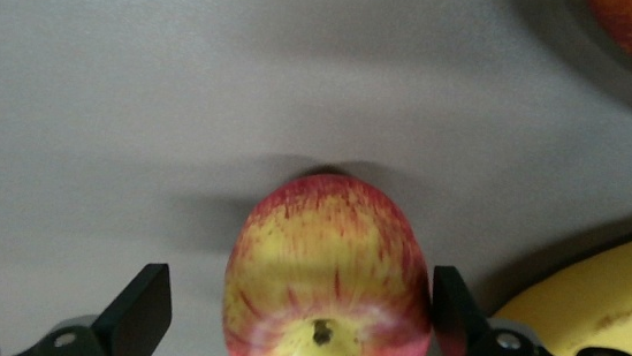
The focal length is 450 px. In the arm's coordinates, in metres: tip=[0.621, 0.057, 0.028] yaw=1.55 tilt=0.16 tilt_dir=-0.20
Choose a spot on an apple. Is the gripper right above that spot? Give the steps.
Apple: pixel (327, 297)
Spot straight below the gripper: (301, 290)
Offset right in the image ≈ 0.011 m
Offset up in the image ≈ 0.019 m
Image right, in the arm's axes = (cos(yaw), sin(yaw)) = (cos(1.55), sin(1.55)) = (0.021, 1.000)
Image up, in the arm's axes = (-sin(yaw), cos(yaw)) = (-1.000, 0.021)
Move = offset right × image right + offset up × image up = 0.011 × (0.021, 1.000) + 0.019 × (-1.000, 0.021) = (-0.019, 0.011) m
Goal = tip + move = (0.621, 0.057) + (-0.019, 0.011) = (0.602, 0.068) m
Distance to move = √((-0.019)² + 0.011²) = 0.022 m
Lined up (within 0.02 m)? 0.022 ≥ 0.02, so no
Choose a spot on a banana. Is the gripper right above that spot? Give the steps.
Banana: pixel (626, 300)
Spot straight below the gripper: (301, 290)
Offset right in the image ≈ 0.121 m
Offset up in the image ≈ -0.006 m
Image right, in the arm's axes = (cos(yaw), sin(yaw)) = (cos(1.55), sin(1.55)) = (0.021, 1.000)
Image up, in the arm's axes = (-sin(yaw), cos(yaw)) = (-1.000, 0.021)
Move = offset right × image right + offset up × image up = 0.121 × (0.021, 1.000) + (-0.006) × (-1.000, 0.021) = (0.009, 0.121) m
Goal = tip + move = (0.621, 0.057) + (0.009, 0.121) = (0.630, 0.178) m
Distance to move = √(0.009² + 0.121²) = 0.121 m
Lined up (within 0.02 m)? 0.121 ≥ 0.02, so no
